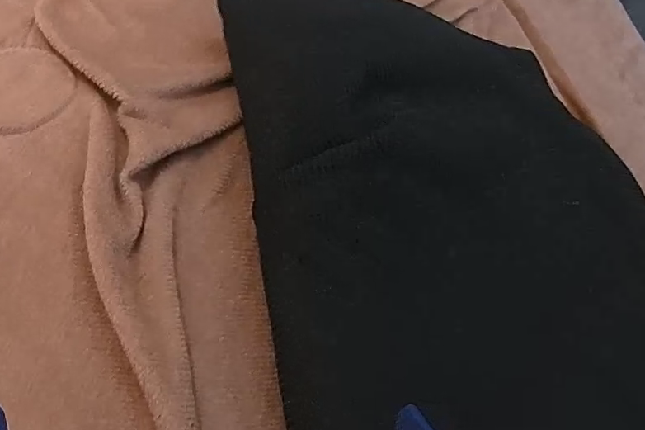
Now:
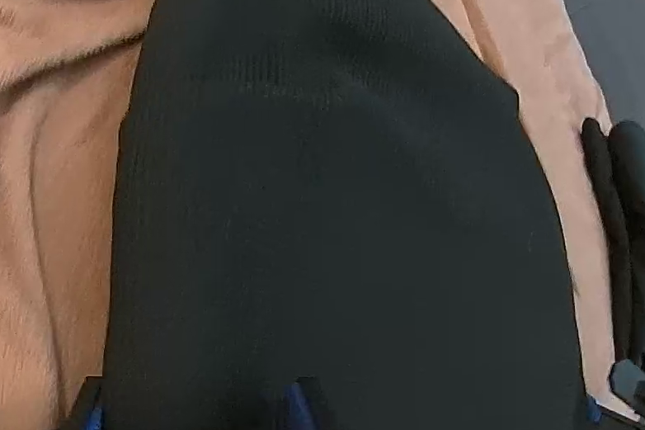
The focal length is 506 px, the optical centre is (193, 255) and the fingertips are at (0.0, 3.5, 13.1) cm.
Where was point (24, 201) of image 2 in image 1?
[172, 250]
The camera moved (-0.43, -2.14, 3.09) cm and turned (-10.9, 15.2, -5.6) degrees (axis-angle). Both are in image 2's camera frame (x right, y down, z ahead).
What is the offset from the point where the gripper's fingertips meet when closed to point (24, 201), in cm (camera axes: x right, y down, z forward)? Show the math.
Match in image 1: (172, 250)
Lens distortion: small
Without the rotation = (172, 250) rotated by (10.9, -15.2, 5.6) degrees = (36, 140)
Shift in y = 140 - 201 = -61 px
Pixels from centre = 140 - 255 = -115 px
Depth = (focal length * move down - pixels from centre * move ahead) / shift = (506 * (-2.14) - (-115) * 3.09) / (-61) = (-1082.84 - (-355.35)) / (-61) = -727.49 / (-61) = 11.9 cm
Right of the camera = (x - centre x) * depth / focal length = (24 - 193) * 11.9 / 506 = -4.0 cm
Down from the camera = (y - centre y) * depth / focal length = (201 - 255) * 11.9 / 506 = -1.3 cm
Offset = (right, down, depth) - fingertips = (-4.0, -1.3, 11.9) - (0.0, 3.5, 13.1) = (-4.0, -4.8, -1.2) cm
Is that point where the fingertips would close? no
